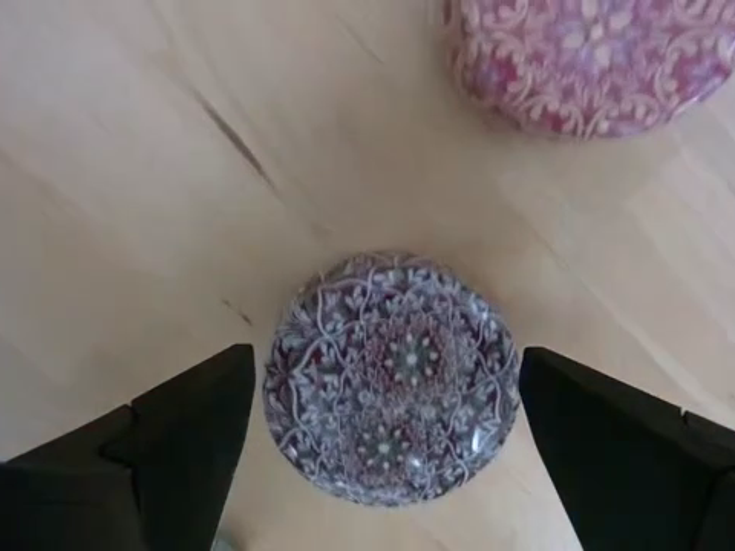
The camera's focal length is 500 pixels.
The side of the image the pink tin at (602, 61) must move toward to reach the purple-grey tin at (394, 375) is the left.
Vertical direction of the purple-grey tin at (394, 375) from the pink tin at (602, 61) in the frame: down
